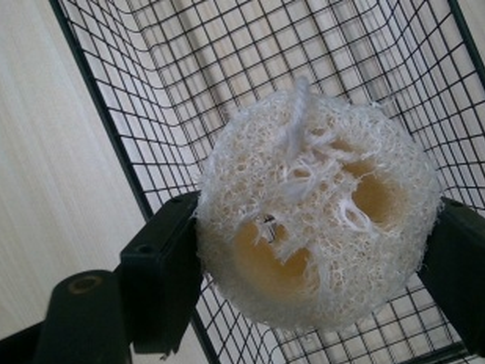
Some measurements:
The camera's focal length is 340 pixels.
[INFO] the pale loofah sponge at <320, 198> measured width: 5 cm
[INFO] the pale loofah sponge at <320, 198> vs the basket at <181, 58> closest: the pale loofah sponge
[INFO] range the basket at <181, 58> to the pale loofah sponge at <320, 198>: 18 cm
